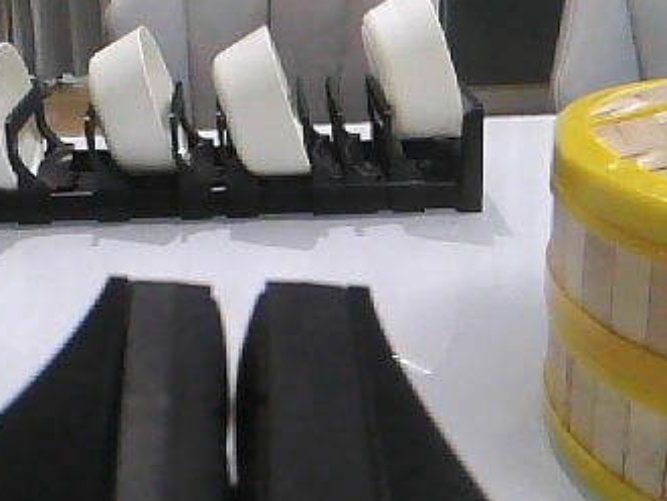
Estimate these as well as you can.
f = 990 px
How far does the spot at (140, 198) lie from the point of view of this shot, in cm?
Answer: 70.8 cm
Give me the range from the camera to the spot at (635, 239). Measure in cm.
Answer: 38.2 cm
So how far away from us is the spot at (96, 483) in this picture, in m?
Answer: 0.087 m
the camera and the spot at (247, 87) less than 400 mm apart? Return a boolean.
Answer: false
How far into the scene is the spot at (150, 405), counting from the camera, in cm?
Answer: 10.2 cm
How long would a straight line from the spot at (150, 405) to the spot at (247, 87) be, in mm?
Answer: 608 mm
